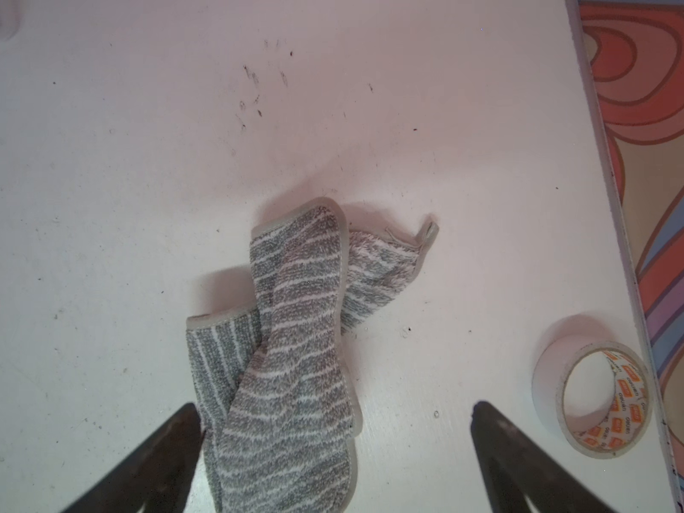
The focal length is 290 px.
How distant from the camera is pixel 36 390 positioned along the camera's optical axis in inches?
8.11

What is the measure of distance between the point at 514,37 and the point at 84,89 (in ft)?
1.19

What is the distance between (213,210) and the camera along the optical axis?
22.5cm

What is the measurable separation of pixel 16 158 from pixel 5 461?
208 millimetres

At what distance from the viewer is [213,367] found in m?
0.20

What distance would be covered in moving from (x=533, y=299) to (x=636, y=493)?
193 millimetres

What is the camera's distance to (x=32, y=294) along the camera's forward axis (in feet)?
0.68

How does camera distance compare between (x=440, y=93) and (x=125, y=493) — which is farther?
(x=440, y=93)

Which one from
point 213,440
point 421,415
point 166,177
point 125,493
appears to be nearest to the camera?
point 125,493

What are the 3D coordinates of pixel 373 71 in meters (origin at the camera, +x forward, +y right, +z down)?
(0.244, 0.026, -0.146)

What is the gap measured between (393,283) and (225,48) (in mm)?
222

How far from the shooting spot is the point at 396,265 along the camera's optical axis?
0.767 feet

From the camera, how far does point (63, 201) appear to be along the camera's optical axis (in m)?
0.21

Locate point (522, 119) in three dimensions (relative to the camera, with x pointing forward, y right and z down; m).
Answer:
(0.262, 0.161, -0.115)

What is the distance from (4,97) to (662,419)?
1.998ft

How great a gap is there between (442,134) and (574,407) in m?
0.26

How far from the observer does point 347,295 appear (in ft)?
0.73

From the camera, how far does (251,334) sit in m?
0.21

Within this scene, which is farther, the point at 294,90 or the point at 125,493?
the point at 294,90

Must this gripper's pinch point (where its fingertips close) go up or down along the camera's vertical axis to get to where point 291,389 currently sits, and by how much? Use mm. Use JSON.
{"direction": "down", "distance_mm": 30}

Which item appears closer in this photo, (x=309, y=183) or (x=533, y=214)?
(x=309, y=183)

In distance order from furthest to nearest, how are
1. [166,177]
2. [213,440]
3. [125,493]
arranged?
[166,177]
[213,440]
[125,493]

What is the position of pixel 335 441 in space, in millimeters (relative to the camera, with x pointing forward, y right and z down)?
(199, -5, 119)

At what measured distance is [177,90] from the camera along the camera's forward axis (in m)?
0.22

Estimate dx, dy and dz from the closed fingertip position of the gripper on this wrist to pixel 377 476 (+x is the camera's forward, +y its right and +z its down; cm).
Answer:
(14.5, 3.1, 12.0)

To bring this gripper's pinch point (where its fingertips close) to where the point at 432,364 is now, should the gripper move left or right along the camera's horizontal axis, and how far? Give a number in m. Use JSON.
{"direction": "right", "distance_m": 0.078}

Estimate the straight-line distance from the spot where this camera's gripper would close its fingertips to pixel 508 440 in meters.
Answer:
0.05
